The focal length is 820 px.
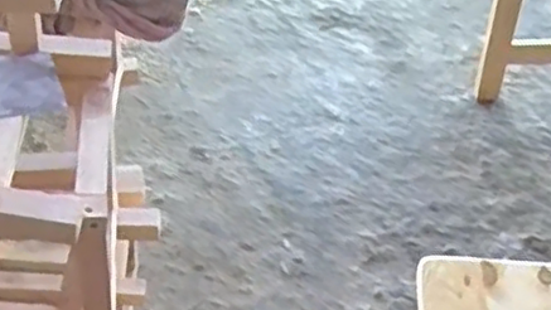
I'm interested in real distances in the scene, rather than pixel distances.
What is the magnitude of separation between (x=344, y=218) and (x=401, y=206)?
0.138 m

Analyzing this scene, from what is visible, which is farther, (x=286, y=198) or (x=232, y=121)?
(x=232, y=121)

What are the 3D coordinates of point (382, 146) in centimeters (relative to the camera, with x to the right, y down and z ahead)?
(26.4, -2.0, 206.1)

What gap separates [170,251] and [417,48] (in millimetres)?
990

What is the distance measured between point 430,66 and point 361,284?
2.643 feet

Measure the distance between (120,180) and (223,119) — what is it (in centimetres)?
98.1

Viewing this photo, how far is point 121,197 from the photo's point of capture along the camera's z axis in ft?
3.952

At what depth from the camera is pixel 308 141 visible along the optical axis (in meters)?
2.068

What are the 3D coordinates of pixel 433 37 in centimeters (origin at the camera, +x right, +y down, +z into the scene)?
(45.1, -33.9, 241.5)

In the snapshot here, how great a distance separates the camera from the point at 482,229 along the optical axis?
186.9 centimetres

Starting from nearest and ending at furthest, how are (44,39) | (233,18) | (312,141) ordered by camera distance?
(44,39) → (312,141) → (233,18)

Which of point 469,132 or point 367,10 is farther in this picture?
point 367,10

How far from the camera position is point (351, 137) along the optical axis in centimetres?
208.1

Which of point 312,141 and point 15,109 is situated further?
point 312,141

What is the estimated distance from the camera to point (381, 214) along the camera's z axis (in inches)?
74.36

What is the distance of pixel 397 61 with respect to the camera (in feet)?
7.683

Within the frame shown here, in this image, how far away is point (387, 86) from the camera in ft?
7.417

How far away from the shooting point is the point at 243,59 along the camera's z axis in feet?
7.647

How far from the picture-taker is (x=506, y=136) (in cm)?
210.7

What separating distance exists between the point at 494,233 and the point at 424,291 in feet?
3.418

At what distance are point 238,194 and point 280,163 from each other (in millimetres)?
138

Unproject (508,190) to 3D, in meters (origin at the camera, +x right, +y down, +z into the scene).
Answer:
(0.539, 0.084, 1.953)

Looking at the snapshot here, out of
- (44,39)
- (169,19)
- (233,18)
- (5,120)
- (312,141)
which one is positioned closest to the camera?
(5,120)
